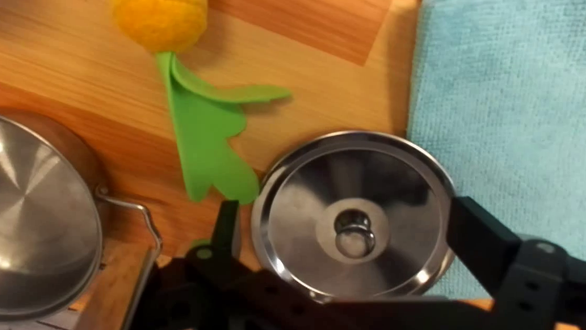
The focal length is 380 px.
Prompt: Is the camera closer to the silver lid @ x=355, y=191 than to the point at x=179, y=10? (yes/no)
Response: No

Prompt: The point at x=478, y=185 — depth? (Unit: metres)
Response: Roughly 0.18m.

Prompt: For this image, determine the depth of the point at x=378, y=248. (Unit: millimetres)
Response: That's 193mm.

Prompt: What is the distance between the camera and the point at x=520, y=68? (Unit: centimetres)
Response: Somewhere near 16cm.

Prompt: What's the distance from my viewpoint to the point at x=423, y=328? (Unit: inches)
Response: 3in from the camera.

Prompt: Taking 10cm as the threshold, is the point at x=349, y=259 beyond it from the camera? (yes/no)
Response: Yes

